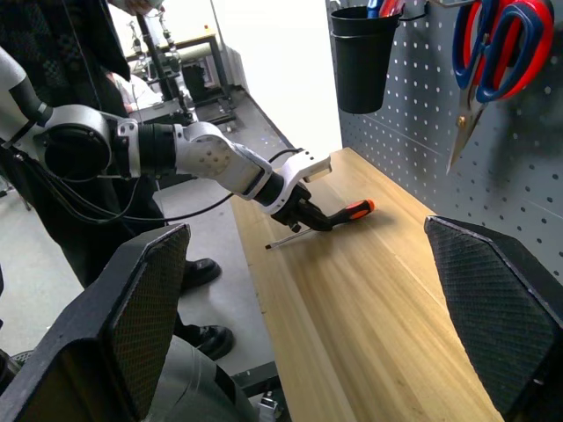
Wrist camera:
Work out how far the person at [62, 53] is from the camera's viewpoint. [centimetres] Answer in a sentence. The camera sees the person at [62, 53] at a depth of 69.1 centimetres.
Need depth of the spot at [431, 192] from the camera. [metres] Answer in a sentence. The spot at [431, 192] lies at roughly 0.518 metres from the camera.
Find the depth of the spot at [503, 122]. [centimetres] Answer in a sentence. From the viewpoint of this photo, the spot at [503, 122] is 33.1 centimetres away.
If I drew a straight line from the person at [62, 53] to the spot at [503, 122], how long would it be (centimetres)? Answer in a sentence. A straight line from the person at [62, 53] to the spot at [503, 122] would be 78.0 centimetres long.
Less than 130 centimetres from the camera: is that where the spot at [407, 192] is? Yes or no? Yes.
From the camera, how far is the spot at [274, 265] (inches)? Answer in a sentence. The camera sees the spot at [274, 265] at a depth of 18.7 inches.
